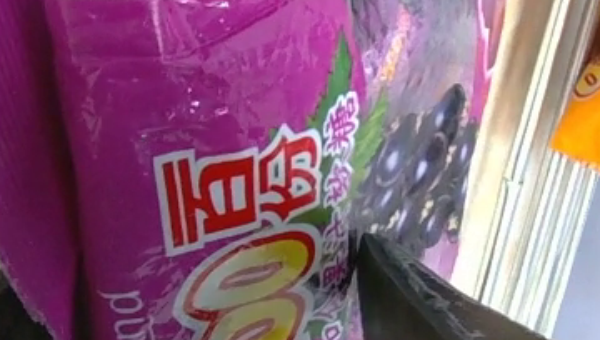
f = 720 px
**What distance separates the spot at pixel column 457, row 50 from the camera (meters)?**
0.158

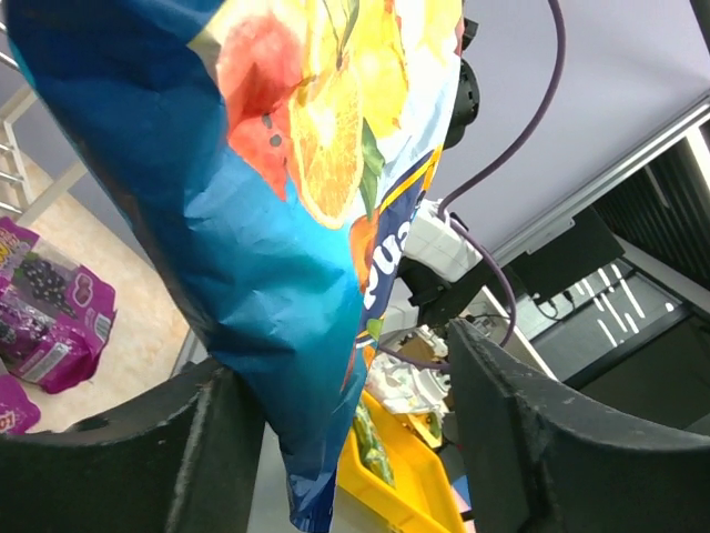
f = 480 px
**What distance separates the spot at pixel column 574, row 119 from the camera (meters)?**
0.819

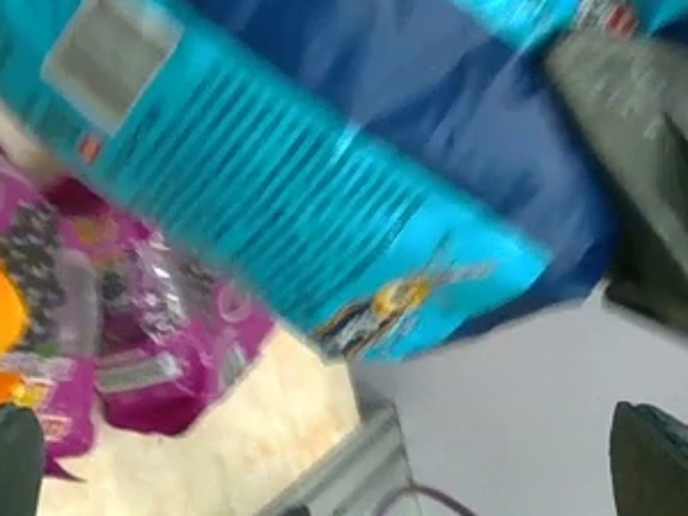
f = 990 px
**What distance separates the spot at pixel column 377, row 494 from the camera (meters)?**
0.866

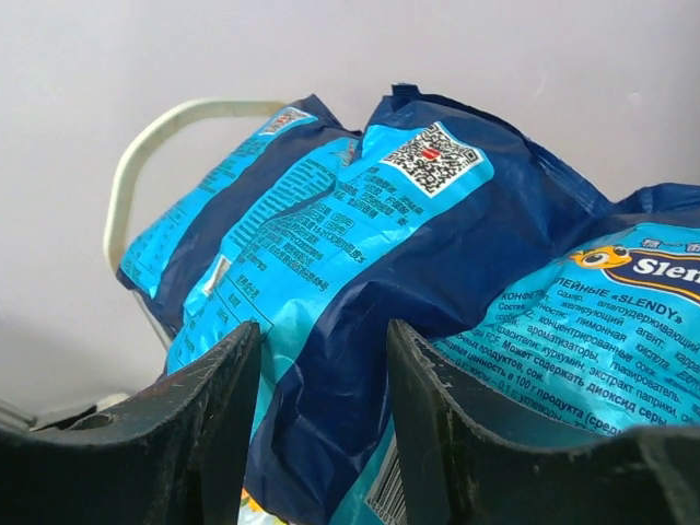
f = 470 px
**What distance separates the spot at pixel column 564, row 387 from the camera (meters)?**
0.123

